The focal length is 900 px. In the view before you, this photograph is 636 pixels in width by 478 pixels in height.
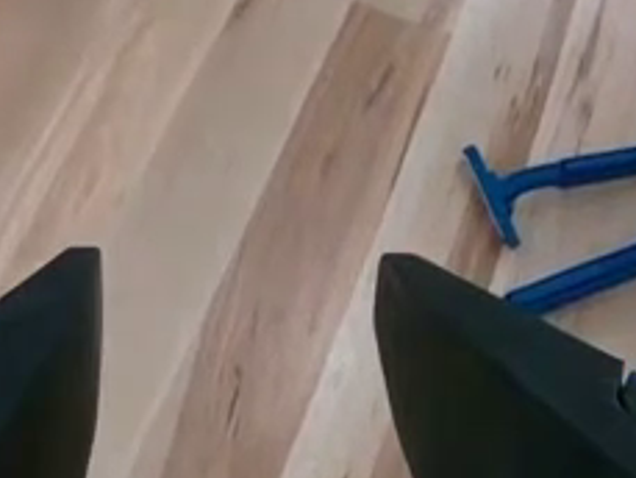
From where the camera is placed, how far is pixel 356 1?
38.8 cm

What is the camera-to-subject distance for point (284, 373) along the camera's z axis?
0.313m

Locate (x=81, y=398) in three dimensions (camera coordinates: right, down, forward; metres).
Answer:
(-0.024, 0.016, 0.091)

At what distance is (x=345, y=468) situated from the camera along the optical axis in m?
0.305

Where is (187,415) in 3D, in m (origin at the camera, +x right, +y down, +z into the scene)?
(-0.044, 0.058, 0.301)

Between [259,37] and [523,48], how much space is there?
11.2 cm

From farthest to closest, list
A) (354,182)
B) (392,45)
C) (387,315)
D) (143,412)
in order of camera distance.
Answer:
(392,45) > (354,182) > (143,412) > (387,315)

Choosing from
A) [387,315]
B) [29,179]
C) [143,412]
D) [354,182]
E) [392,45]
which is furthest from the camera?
[392,45]

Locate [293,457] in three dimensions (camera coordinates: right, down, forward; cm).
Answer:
(-0.9, 7.0, 30.3)

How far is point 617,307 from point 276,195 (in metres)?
0.128

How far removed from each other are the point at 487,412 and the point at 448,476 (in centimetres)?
1.2

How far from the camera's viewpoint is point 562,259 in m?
0.353

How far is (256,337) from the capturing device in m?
0.317

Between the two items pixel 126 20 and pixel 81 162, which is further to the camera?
pixel 126 20

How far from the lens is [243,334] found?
0.317 m

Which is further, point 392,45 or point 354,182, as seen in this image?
point 392,45

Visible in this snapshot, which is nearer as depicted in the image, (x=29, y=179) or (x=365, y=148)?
(x=29, y=179)

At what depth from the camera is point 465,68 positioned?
38.3 cm

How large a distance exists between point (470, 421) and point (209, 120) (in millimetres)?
276

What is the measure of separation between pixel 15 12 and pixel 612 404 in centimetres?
33.2

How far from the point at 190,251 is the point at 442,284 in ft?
0.767

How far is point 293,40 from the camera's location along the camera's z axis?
0.372m

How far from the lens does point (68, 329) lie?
0.270 feet
